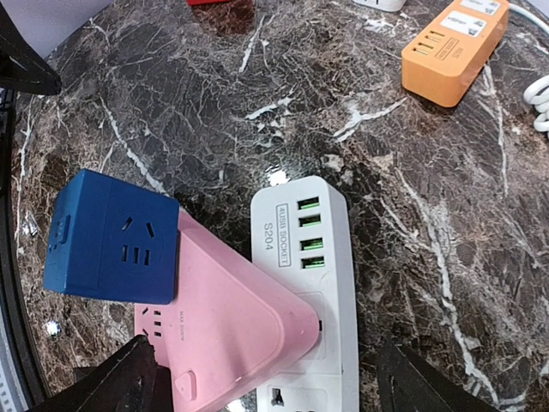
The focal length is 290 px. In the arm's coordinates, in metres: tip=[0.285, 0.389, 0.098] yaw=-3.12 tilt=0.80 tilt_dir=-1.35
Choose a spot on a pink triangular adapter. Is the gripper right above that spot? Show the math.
Pink triangular adapter: at (222, 318)
Spot straight below the gripper: (274, 350)
Offset right in the picture ≈ -0.026 m
Offset up in the picture ≈ 0.013 m
Picture right, in the arm's axes = (cos(yaw), sin(yaw)) = (cos(-3.12), sin(-3.12)) = (-1.000, -0.022)
Picture up, in the arm's axes = (-sin(yaw), cos(yaw)) = (0.022, -1.000)
Move = offset right · picture right + offset up · picture up = -0.026 · (-1.000, -0.022) + 0.013 · (0.022, -1.000) = (0.026, -0.012) m
Goal = tip + move = (0.285, 0.389) + (0.026, -0.012) = (0.311, 0.377) m
Distance to move = √(0.026² + (-0.012)²) = 0.029 m
Lined up (within 0.02 m)? 0.029 ≥ 0.02, so no
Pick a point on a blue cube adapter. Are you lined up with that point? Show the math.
Blue cube adapter: at (111, 236)
Spot straight below the gripper: (274, 350)
Offset right in the picture ≈ -0.072 m
Offset up in the picture ≈ 0.046 m
Picture right, in the arm's axes = (cos(yaw), sin(yaw)) = (cos(-3.12), sin(-3.12)) = (-1.000, -0.022)
Picture up, in the arm's axes = (-sin(yaw), cos(yaw)) = (0.022, -1.000)
Move = offset right · picture right + offset up · picture up = -0.072 · (-1.000, -0.022) + 0.046 · (0.022, -1.000) = (0.073, -0.044) m
Goal = tip + move = (0.285, 0.389) + (0.073, -0.044) = (0.358, 0.345) m
Distance to move = √(0.073² + (-0.044)²) = 0.085 m
Lined up (within 0.02 m)? 0.085 ≥ 0.02, so no
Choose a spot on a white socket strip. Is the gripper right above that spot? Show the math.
White socket strip: at (331, 258)
Spot straight below the gripper: (274, 350)
Offset right in the picture ≈ 0.024 m
Offset up in the picture ≈ 0.039 m
Picture right, in the arm's axes = (cos(yaw), sin(yaw)) = (cos(-3.12), sin(-3.12)) = (-1.000, -0.022)
Picture up, in the arm's axes = (-sin(yaw), cos(yaw)) = (0.022, -1.000)
Move = offset right · picture right + offset up · picture up = 0.024 · (-1.000, -0.022) + 0.039 · (0.022, -1.000) = (-0.023, -0.040) m
Goal = tip + move = (0.285, 0.389) + (-0.023, -0.040) = (0.262, 0.349) m
Distance to move = √((-0.023)² + (-0.040)²) = 0.046 m
Lined up (within 0.02 m)? 0.046 ≥ 0.02, so no
